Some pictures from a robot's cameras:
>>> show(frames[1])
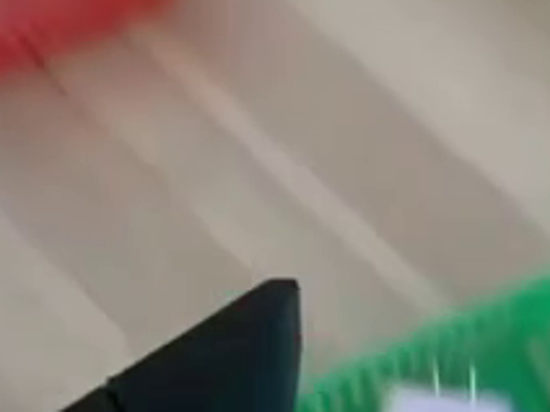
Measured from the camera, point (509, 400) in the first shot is 271 millimeters away.
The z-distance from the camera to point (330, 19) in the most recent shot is 361 millimeters.
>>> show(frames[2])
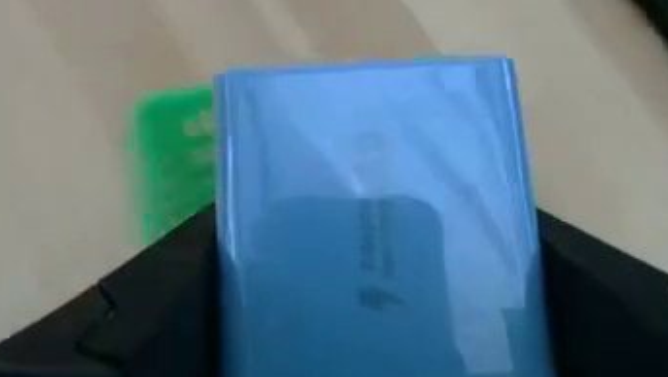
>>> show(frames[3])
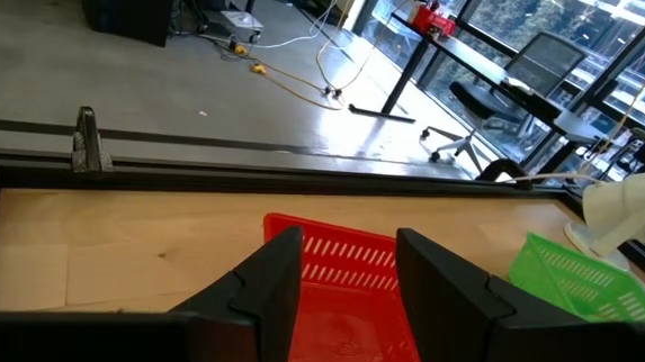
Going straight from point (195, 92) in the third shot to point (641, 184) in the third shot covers 2149 millimeters.
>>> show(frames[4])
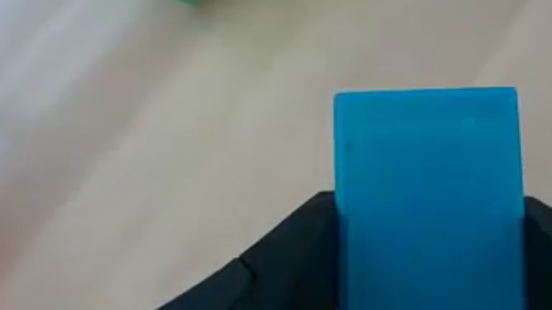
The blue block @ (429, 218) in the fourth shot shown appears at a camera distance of 92 millimeters.
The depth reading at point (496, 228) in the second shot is 88 millimeters.
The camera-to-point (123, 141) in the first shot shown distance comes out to 350 millimeters.
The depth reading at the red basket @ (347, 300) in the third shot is 299 millimeters.
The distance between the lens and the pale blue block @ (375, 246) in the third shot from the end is 85 millimeters.
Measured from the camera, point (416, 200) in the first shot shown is 338 millimeters away.
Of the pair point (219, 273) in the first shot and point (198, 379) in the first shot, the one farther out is point (219, 273) in the first shot.
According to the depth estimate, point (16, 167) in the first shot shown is 350 millimeters from the camera.
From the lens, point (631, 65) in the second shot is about 294 millimeters away.
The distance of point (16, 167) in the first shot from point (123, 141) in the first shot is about 41 millimeters.
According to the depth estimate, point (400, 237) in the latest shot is 93 millimeters from the camera.
